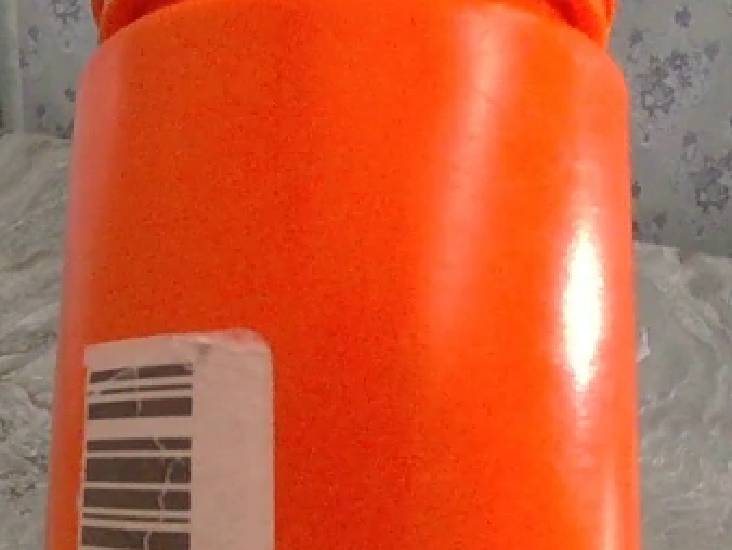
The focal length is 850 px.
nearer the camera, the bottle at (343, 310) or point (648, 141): bottle at (343, 310)
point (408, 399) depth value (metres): 0.06
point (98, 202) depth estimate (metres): 0.06
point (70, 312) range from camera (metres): 0.07
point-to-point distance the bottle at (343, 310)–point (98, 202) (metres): 0.02
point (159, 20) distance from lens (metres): 0.06
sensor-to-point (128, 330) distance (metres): 0.06
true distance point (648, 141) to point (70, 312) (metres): 0.63
